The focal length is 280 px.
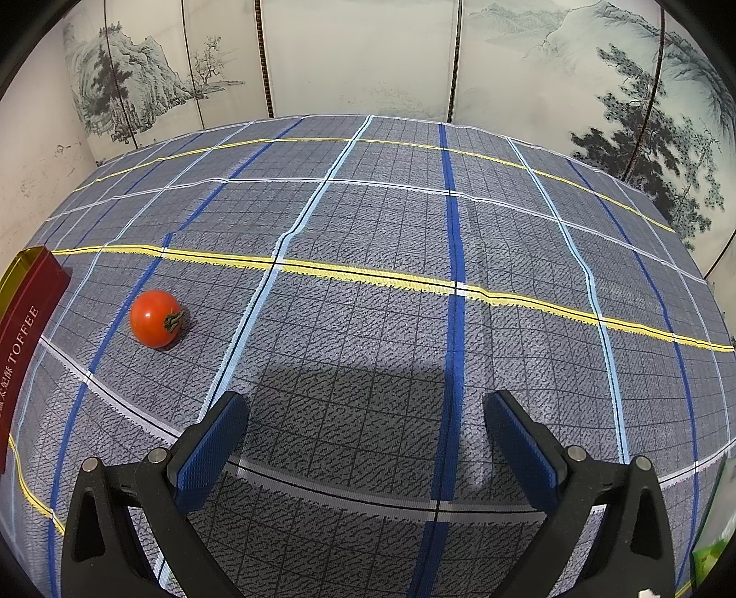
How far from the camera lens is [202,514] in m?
0.080

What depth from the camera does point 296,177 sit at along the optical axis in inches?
8.89

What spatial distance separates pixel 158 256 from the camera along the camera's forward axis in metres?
0.170

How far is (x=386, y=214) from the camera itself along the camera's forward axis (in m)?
0.188

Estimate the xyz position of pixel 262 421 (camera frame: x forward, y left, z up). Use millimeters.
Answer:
(107, 43, -46)

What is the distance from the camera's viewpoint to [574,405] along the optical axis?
0.105 metres

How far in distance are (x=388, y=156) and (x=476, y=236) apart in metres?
0.139

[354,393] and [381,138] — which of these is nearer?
[354,393]

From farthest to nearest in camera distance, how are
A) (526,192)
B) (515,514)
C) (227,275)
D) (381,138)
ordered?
(381,138), (526,192), (227,275), (515,514)

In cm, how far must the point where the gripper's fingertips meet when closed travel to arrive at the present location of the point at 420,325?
3.9

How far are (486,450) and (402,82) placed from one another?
2.471 feet

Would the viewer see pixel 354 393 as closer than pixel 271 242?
Yes

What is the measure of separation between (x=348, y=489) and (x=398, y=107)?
0.774 metres

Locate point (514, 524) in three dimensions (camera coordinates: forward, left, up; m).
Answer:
(0.077, -0.060, -0.085)

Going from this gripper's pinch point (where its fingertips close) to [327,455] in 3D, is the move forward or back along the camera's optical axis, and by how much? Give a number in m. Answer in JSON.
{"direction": "back", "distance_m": 0.030}

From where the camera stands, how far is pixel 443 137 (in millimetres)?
295

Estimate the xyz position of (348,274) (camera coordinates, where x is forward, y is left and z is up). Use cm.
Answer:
(15.4, 0.9, 2.1)

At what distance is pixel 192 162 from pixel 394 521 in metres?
0.419

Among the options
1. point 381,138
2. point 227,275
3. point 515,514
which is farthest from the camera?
point 381,138

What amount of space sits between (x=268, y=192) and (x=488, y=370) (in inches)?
8.24

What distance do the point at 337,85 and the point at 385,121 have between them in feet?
1.302

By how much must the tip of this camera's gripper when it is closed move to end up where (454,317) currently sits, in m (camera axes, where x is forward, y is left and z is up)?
(0.007, -0.043, 0.034)

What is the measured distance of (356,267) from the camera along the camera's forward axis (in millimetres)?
157

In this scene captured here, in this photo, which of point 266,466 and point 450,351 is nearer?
point 266,466

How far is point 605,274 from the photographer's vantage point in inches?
6.23

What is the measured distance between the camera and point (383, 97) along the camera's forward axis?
56.5 centimetres

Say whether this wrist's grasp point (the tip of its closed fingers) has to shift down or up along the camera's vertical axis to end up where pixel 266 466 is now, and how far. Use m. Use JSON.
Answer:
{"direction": "down", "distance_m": 0.025}
